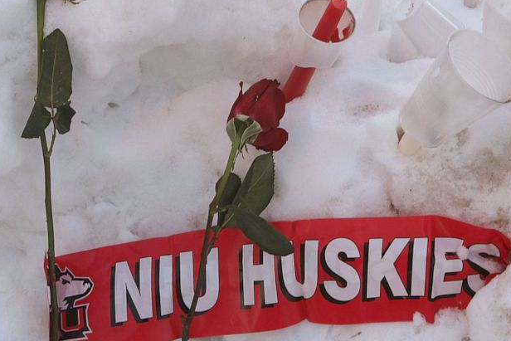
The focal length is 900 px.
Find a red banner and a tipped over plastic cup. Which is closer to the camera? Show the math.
Red banner: pixel (272, 282), depth: about 92.6 cm
Tipped over plastic cup: pixel (458, 90), depth: about 83.9 cm
Depths: 83.9 < 92.6
Answer: tipped over plastic cup
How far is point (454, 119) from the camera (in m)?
0.869
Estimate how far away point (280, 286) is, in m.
0.926
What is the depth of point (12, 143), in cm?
85.6
